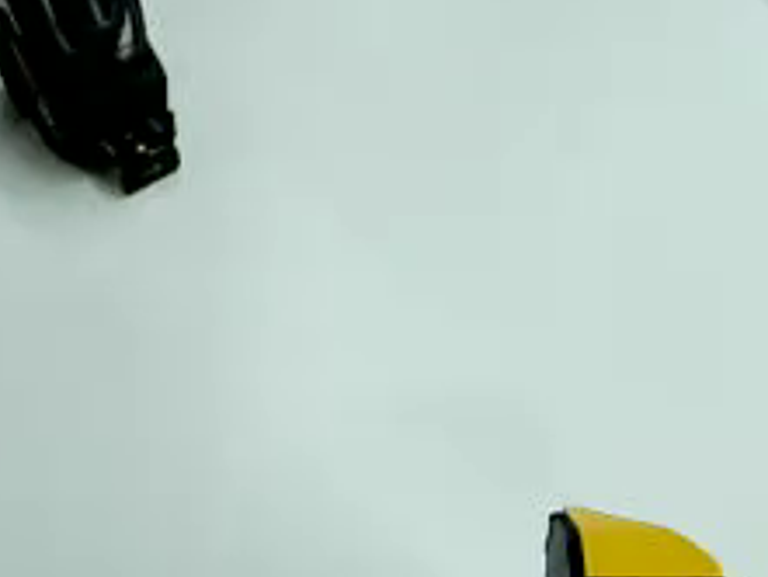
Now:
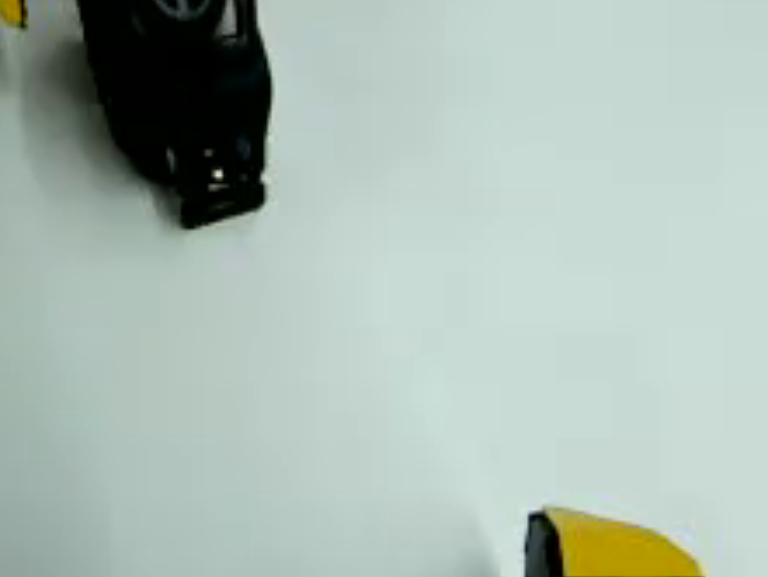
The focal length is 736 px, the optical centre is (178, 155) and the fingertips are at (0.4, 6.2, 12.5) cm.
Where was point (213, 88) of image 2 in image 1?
[127, 83]
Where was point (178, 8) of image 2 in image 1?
[97, 23]
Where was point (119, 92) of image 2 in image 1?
[54, 101]
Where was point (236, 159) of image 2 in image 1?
[153, 135]
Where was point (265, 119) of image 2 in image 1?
[166, 106]
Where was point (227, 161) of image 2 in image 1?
[146, 137]
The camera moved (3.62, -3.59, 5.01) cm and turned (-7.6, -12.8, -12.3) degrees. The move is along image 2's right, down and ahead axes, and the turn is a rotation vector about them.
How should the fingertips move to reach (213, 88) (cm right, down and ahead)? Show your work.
In image 1: (127, 83)
Lens distortion: small
Without the rotation = (127, 83) rotated by (7.6, 12.8, 12.3) degrees = (320, -10)
Parallax in x = 320 − 213 = 107 px
Pixels from centre = 320 − 178 = 142 px
Depth = (focal length × move right − pixels from centre × move ahead) / parallax = (736 × 3.62 − 142 × 5.01) / 107 = (2664.32 − 711.42) / 107 = 1952.9 / 107 = 18.3 cm
Right of the camera = (x − centre x) × depth / focal length = (213 − 178) × 18.3 / 736 = 0.9 cm
Down from the camera = (y − centre y) × depth / focal length = (88 − 155) × 18.3 / 736 = -1.7 cm
From the fingertips = (right, down, depth) − fingertips = (0.9, -1.7, 18.3) − (0.4, 6.2, 12.5) = (0.5, -7.9, 5.8) cm
Between the fingers? no
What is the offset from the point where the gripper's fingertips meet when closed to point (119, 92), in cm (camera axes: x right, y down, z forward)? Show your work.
In image 1: (54, 101)
Lens distortion: small
Without the rotation = (54, 101) rotated by (7.6, 12.8, 12.3) degrees = (243, -5)
Parallax in x = 243 − 119 = 124 px
Pixels from centre = 243 − 178 = 65 px
Depth = (focal length × move right − pixels from centre × move ahead) / parallax = (736 × 3.62 − 65 × 5.01) / 124 = (2664.32 − 325.65) / 124 = 2338.67 / 124 = 18.9 cm
Right of the camera = (x − centre x) × depth / focal length = (119 − 178) × 18.9 / 736 = -1.5 cm
Down from the camera = (y − centre y) × depth / focal length = (92 − 155) × 18.9 / 736 = -1.6 cm
From the fingertips = (right, down, depth) − fingertips = (-1.5, -1.6, 18.9) − (0.4, 6.2, 12.5) = (-1.9, -7.8, 6.4) cm
Between the fingers? no
